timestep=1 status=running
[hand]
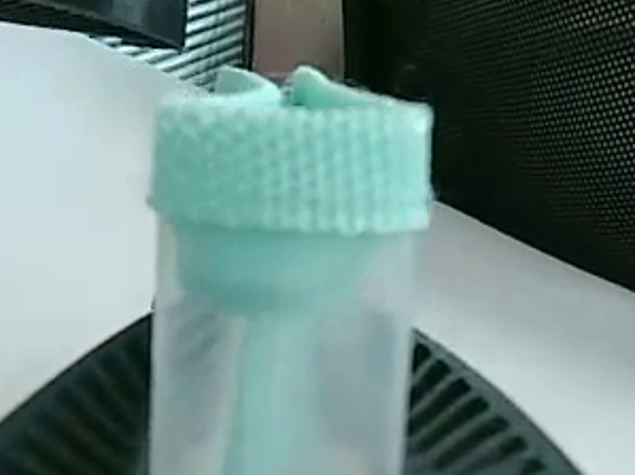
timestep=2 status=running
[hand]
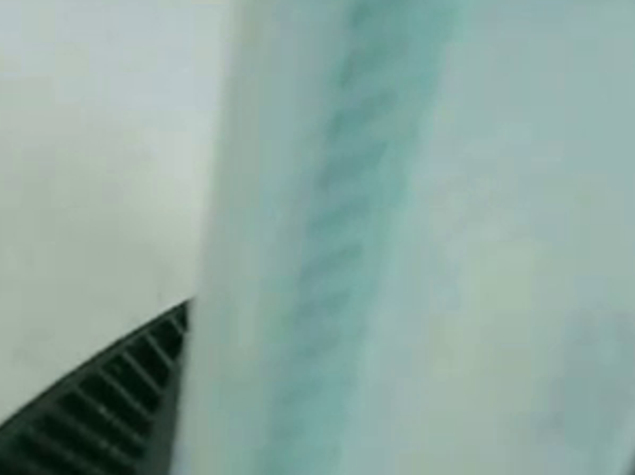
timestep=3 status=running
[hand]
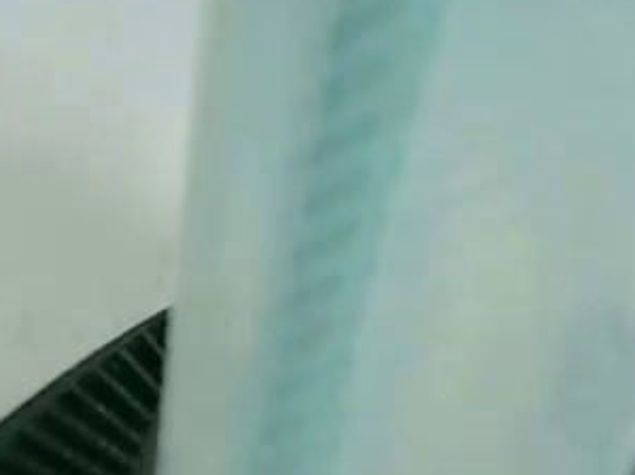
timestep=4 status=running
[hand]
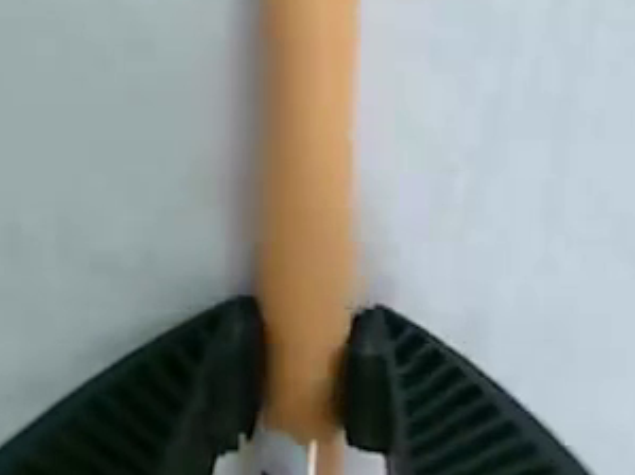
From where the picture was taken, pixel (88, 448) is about 100 mm away.
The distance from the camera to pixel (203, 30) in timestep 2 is 385 mm.
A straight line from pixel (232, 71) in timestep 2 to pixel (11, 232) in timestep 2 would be 113 mm long.
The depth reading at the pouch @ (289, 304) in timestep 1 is 87 mm.
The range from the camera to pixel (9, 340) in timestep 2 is 276 mm.
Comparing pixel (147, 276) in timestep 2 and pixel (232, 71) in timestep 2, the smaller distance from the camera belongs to pixel (147, 276) in timestep 2.
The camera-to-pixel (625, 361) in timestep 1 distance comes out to 383 mm.
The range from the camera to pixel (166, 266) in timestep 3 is 295 mm.
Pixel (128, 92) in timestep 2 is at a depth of 354 mm.
